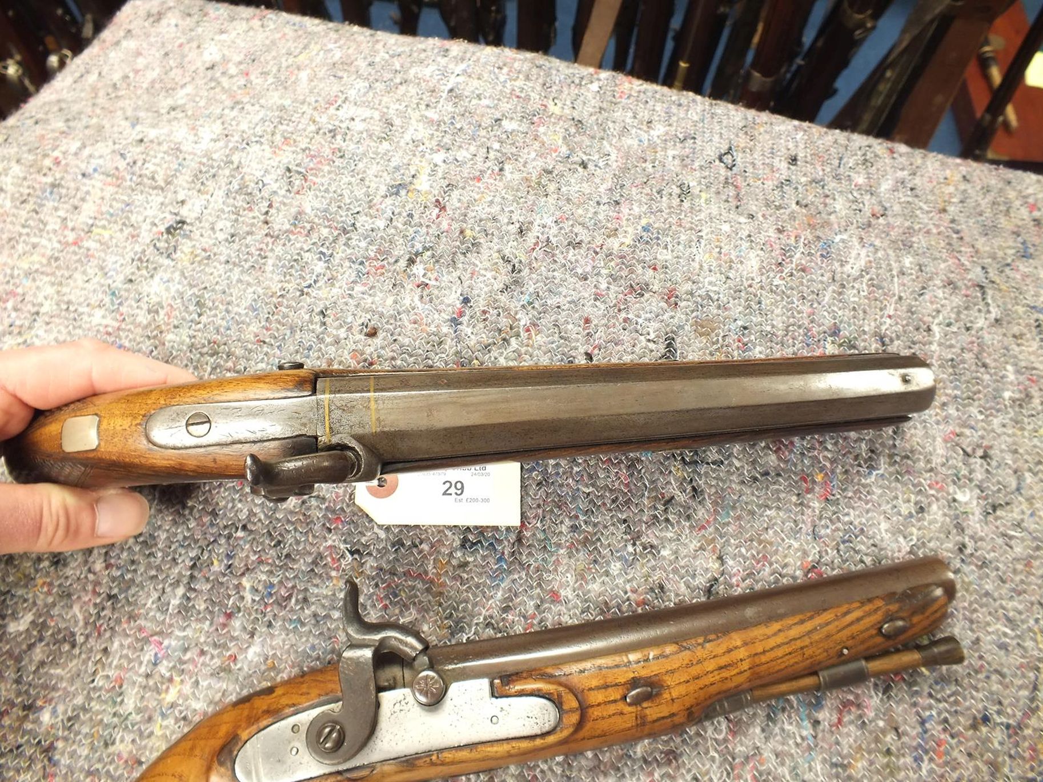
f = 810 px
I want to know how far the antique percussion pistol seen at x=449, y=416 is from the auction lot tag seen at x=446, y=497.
Roughly 5.2 in
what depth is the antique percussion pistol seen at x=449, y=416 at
Roughly 11.8 in
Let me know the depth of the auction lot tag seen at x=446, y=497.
Roughly 16.6 in
